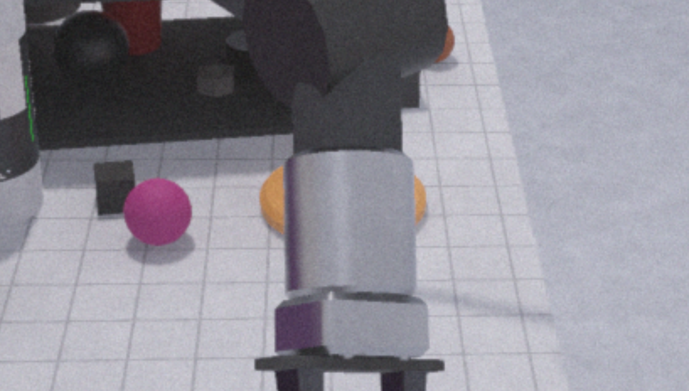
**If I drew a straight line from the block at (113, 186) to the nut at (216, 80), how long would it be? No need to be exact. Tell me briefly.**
Around 20 cm.

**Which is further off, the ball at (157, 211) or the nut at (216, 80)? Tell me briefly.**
The nut is farther.

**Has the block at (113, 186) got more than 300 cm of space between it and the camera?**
no

